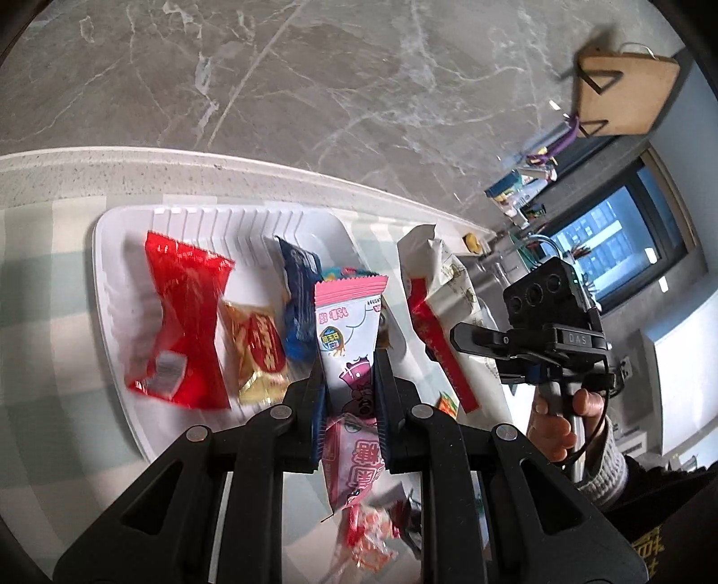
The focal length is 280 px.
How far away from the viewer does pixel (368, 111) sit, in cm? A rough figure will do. around 24 cm
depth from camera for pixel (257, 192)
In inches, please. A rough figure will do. around 10 in
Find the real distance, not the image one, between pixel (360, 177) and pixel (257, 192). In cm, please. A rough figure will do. around 15 cm
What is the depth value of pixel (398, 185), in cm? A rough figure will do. around 41 cm
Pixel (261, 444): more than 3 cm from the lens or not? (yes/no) yes
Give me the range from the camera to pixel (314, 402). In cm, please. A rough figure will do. around 9 cm
